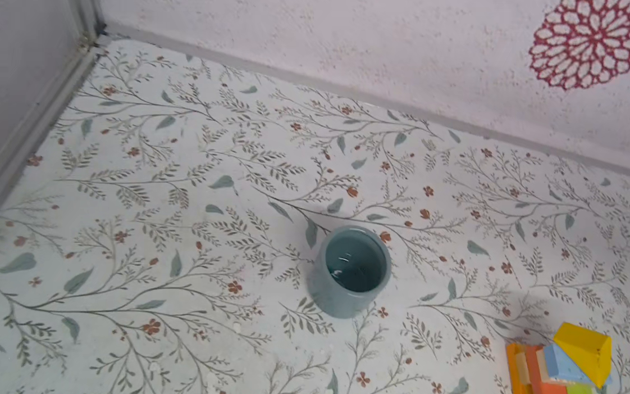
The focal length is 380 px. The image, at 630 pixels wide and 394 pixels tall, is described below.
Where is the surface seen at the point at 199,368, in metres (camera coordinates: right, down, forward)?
(-0.115, 0.160, 0.369)

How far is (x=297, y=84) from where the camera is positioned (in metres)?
0.623

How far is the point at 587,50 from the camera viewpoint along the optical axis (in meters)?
0.570

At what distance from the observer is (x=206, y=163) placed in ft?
1.650

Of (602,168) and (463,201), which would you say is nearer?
(463,201)

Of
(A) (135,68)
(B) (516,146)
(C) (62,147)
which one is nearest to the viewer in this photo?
(C) (62,147)

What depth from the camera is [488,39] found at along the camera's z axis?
0.577m

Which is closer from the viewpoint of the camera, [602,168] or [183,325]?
[183,325]

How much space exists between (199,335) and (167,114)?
0.961ft

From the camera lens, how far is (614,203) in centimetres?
61.9

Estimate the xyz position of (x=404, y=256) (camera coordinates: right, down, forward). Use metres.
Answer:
(0.114, 0.072, 0.485)

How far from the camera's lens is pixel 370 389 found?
389mm

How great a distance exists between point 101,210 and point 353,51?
16.61 inches

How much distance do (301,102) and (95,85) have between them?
28.8 centimetres

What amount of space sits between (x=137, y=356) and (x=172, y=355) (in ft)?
0.107

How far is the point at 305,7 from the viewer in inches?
22.65

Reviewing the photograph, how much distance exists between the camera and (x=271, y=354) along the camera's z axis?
1.278ft

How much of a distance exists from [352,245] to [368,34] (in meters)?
0.333

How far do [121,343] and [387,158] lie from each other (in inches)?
16.01

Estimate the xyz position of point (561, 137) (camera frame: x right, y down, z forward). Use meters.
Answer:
(0.444, -0.098, 0.686)

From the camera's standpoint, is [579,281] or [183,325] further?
[579,281]

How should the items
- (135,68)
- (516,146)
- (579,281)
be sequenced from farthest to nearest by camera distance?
1. (516,146)
2. (135,68)
3. (579,281)

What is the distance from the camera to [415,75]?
635 mm
